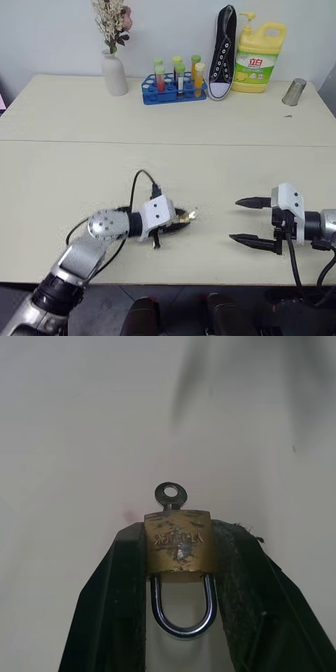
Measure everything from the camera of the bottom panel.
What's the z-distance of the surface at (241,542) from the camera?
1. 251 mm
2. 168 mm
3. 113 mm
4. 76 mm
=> 4. 76 mm
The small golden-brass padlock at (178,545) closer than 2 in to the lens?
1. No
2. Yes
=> 1. No
